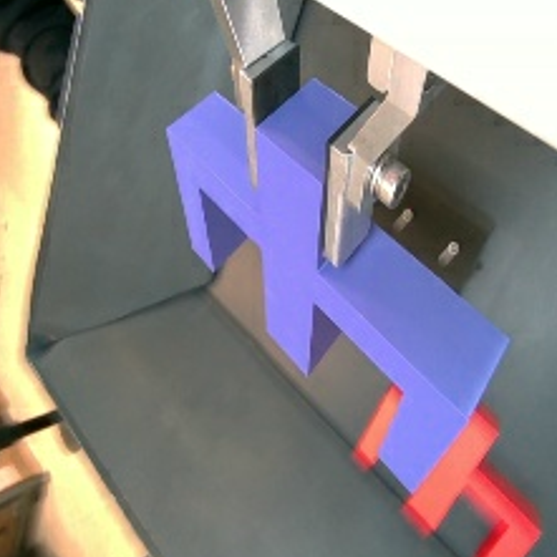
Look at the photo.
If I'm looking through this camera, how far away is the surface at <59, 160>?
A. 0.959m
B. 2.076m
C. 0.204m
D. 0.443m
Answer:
D. 0.443m
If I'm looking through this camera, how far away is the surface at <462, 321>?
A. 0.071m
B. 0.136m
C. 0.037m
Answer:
B. 0.136m
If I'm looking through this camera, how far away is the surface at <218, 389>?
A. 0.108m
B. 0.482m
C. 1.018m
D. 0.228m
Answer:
B. 0.482m
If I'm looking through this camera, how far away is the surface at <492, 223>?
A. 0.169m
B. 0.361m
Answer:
B. 0.361m
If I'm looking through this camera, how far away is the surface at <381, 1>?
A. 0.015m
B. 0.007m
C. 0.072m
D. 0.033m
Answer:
C. 0.072m
